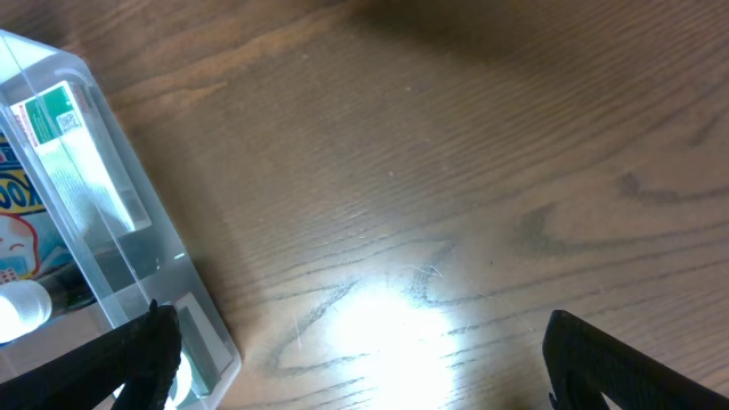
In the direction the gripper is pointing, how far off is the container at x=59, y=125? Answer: Approximately 19.4 centimetres.
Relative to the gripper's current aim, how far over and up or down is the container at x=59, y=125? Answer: That's 22.2 centimetres left and 1.2 centimetres up.
